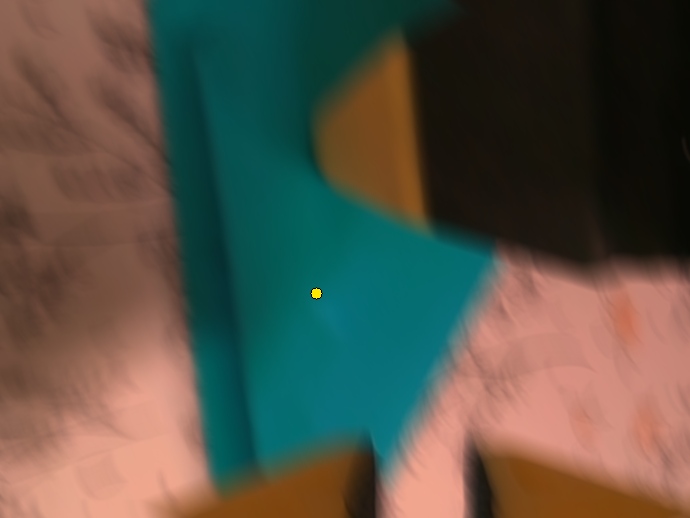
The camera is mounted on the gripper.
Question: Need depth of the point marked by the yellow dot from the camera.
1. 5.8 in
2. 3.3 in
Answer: 1

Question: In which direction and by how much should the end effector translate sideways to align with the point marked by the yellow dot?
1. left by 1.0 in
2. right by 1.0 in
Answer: 1

